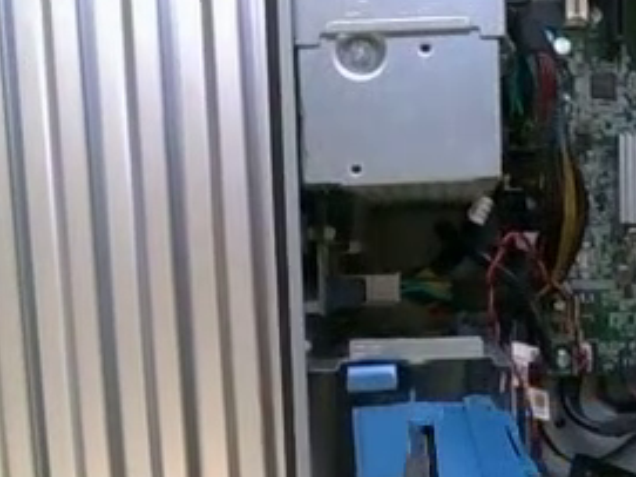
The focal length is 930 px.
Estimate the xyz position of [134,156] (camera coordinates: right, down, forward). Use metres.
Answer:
(-0.090, -0.040, 0.485)

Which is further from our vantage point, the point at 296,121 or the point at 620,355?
the point at 620,355

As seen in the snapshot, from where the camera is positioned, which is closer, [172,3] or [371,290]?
[371,290]

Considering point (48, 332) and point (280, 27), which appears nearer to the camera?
point (280, 27)

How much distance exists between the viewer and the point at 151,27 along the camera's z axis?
48.4 cm

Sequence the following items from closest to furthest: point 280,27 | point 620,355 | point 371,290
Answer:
point 280,27
point 371,290
point 620,355

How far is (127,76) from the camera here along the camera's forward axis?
486 millimetres

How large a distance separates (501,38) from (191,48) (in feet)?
0.719

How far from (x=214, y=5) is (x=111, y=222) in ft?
0.390

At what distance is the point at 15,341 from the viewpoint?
0.490 m

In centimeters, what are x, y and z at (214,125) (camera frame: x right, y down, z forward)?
(-5.0, -5.5, 48.2)

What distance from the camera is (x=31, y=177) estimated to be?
487 millimetres

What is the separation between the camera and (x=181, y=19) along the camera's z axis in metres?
0.483

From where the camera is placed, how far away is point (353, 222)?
0.354 meters

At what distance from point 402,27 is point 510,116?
11.2 cm

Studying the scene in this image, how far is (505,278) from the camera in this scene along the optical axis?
36.1 centimetres

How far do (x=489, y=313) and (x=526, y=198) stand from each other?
0.237ft

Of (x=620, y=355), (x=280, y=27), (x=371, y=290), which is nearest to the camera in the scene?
(x=280, y=27)

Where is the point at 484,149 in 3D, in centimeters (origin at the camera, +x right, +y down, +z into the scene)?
(5.3, -2.8, 29.8)

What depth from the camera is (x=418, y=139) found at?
0.985ft

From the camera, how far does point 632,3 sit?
1.433ft

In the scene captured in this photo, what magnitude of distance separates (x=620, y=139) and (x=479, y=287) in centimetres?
11.4

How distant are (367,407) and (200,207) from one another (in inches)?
7.96
